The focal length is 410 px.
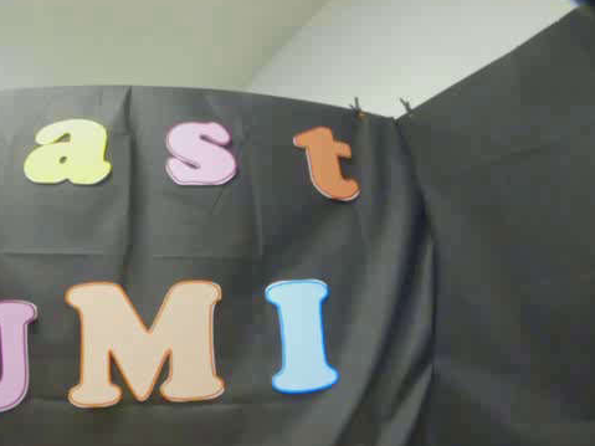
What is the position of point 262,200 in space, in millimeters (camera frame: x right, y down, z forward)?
(-88, -66, 1066)

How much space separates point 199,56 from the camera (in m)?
1.966

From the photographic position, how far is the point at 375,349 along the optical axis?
0.946 meters

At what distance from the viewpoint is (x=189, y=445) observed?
0.746 m

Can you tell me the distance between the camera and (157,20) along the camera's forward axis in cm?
165.3

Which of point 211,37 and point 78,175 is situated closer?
point 78,175

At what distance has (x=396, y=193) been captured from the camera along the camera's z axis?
3.882 ft

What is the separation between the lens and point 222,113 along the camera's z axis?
3.829 feet

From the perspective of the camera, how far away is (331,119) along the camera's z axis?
129.9cm

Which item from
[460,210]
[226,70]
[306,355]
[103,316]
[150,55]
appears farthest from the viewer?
[226,70]

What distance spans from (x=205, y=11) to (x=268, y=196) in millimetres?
1293

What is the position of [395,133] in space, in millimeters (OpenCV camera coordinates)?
(348, -342, 1303)

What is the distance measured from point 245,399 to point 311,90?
152.5cm

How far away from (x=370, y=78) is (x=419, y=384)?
1.190 m

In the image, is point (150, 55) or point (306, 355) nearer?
point (306, 355)

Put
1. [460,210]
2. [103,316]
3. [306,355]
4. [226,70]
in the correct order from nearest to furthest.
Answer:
[103,316] → [306,355] → [460,210] → [226,70]

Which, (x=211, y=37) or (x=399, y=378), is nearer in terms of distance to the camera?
(x=399, y=378)

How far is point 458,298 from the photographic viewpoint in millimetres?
996

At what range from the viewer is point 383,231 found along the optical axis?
3.701 ft

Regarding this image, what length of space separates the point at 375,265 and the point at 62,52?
170.7 centimetres

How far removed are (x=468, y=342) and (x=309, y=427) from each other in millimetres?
463

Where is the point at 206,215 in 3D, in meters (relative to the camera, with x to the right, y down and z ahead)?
(-0.222, -0.021, 0.994)

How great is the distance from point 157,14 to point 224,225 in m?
1.357
